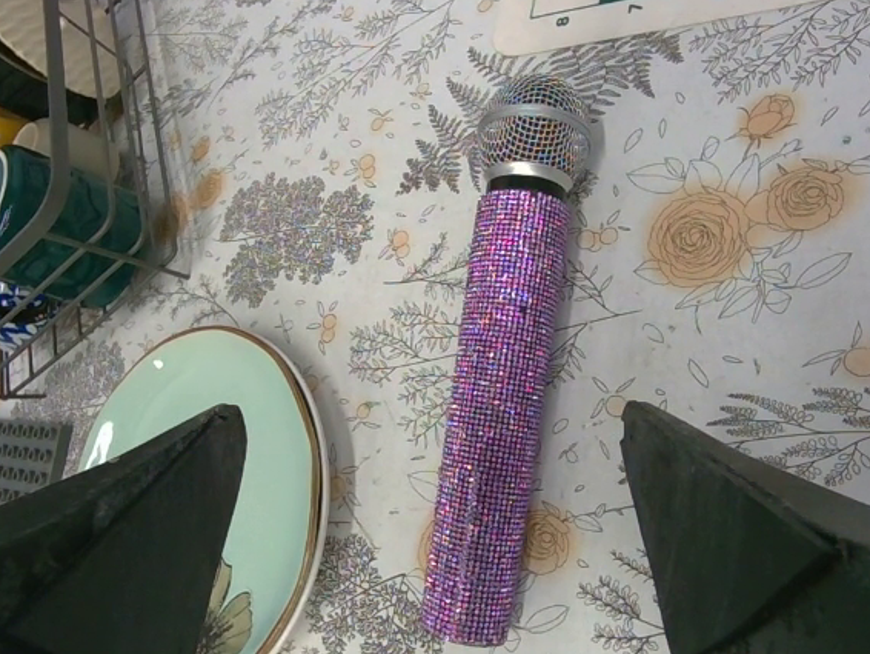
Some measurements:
Prompt: Which side of the teal mug @ (5, 188), right or left as the camera sees it, would you poke so that it slides closer to the purple glitter microphone @ (535, 131)?
Response: left

Prompt: Does the part of the plate @ (214, 365) fall inside the right half of the frame?
Response: no

Prompt: A vertical line starts at the photo's centre and slides sideways. To cross the teal mug @ (5, 188) before reaching a side edge, which way should it slide, right or left?
Response: left

